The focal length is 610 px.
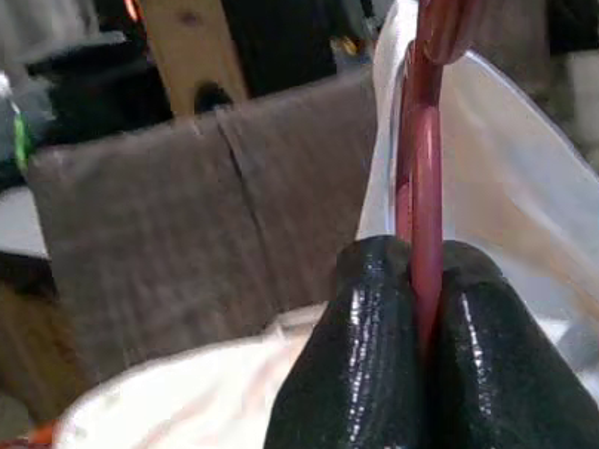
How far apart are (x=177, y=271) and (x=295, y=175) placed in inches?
5.66

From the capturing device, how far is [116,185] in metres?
0.564

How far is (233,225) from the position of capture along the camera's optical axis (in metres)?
0.584

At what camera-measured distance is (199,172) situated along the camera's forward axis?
0.581 meters

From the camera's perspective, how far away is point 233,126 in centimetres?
59.3

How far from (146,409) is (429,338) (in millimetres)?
243

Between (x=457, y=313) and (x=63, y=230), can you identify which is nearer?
(x=457, y=313)

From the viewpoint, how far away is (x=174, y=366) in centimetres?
31.7

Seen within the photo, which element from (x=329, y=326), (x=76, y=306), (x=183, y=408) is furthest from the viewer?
(x=76, y=306)

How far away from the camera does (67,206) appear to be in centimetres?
55.2

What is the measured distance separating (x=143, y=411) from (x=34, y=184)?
33.4cm

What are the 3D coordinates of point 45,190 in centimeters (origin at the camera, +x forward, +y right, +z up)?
(55.2, -22.3, 3.1)

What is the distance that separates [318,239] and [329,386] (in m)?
0.532

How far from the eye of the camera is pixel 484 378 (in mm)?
62

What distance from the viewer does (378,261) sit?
0.079 m

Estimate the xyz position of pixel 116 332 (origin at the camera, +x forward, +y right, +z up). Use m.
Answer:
(0.552, -0.161, -0.095)

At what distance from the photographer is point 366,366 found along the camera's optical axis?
2.49 inches

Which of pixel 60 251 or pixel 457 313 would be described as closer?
pixel 457 313

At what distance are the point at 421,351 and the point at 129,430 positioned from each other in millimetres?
238

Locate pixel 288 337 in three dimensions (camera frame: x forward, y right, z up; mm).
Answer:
(349, -6, -64)

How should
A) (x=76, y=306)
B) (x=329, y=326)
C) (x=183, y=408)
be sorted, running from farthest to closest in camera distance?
(x=76, y=306)
(x=183, y=408)
(x=329, y=326)

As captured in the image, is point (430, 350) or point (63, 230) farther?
point (63, 230)

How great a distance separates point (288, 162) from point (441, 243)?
1.699ft
